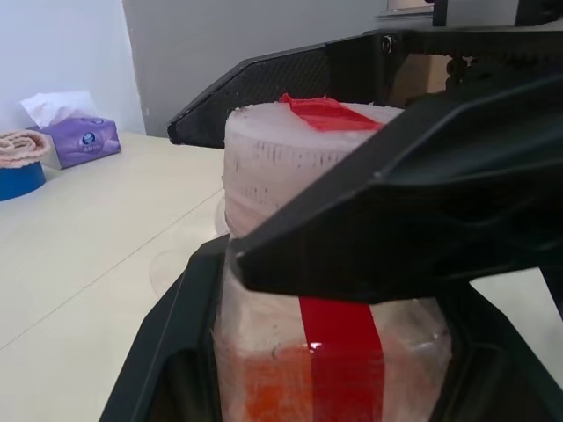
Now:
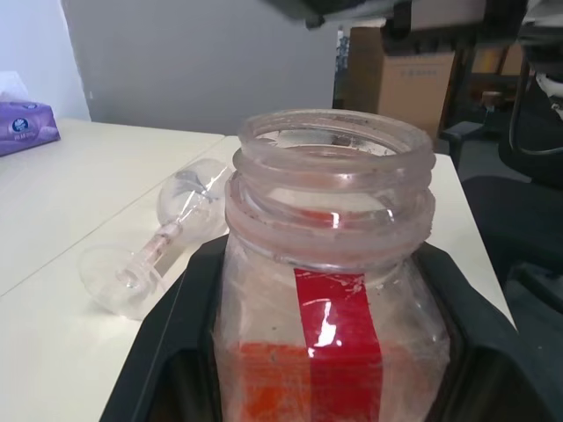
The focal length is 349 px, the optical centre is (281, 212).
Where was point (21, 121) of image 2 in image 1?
[90, 135]
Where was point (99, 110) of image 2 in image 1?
[153, 124]
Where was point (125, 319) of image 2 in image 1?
hidden
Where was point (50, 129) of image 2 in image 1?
[113, 142]
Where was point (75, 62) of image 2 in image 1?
[135, 81]
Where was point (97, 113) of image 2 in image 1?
[151, 128]
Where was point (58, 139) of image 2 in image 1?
[119, 151]
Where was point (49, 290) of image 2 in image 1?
[119, 290]
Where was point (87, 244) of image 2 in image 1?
[150, 249]
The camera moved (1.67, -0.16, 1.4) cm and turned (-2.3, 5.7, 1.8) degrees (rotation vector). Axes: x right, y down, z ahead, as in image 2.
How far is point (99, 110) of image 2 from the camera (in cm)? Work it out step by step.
In image 1: (153, 124)
Lens distortion: small
Without the rotation = (153, 124) rotated by (2.3, -5.7, -1.8) degrees = (107, 110)
Disparity in x = 107 - 99 = 8 px, too small to triangulate
Depth: about 77.6 cm
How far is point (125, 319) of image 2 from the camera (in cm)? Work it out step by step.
In image 1: hidden, so can't triangulate
Depth: about 25.0 cm
